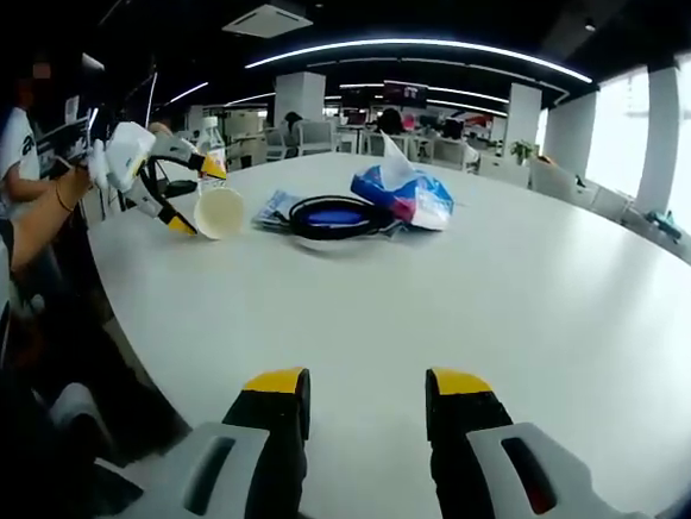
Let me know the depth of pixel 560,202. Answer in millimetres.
759mm.
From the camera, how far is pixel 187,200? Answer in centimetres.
50.9cm.
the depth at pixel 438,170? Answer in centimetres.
91.2cm.
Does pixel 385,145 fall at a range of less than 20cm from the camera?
No.
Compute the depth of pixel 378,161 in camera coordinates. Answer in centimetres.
101.0cm.
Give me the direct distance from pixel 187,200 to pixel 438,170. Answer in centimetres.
87.7cm.
